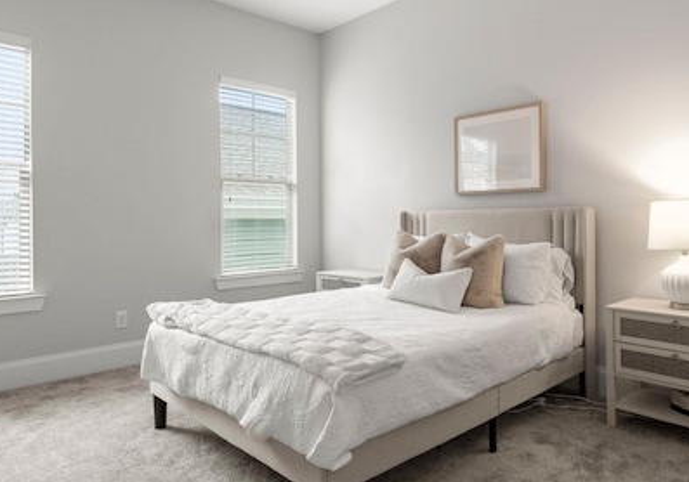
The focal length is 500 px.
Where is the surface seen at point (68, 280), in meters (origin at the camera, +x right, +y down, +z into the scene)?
(-2.00, 0.28, 3.99)

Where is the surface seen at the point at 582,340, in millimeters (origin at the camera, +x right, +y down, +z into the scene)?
(1518, 633, 3028)

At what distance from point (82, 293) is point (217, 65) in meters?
2.24

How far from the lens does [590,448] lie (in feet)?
7.81

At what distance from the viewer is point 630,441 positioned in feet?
8.00

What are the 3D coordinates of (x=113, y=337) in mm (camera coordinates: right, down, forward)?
(-1779, 754, 4209)

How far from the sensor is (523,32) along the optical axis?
3.48 meters

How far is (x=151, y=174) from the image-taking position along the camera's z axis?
436 cm

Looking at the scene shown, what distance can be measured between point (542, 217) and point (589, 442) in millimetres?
1479

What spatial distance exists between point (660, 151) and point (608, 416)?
1589mm

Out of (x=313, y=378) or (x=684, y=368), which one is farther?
(x=684, y=368)

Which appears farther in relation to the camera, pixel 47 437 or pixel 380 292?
pixel 380 292

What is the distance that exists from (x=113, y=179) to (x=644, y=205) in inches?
152

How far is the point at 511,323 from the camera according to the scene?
8.35 ft

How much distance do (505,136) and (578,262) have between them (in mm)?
1097

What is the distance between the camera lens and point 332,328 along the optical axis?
88.5 inches

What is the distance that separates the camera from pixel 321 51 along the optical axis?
536cm

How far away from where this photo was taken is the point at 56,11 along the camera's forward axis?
153 inches

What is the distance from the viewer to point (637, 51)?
9.44 feet

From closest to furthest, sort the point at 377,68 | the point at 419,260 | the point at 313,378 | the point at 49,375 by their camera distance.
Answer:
the point at 313,378 → the point at 419,260 → the point at 49,375 → the point at 377,68

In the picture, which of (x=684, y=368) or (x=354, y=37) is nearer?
(x=684, y=368)

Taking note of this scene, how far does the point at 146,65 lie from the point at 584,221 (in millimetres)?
3609

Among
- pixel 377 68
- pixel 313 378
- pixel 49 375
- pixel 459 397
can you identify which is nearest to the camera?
pixel 313 378
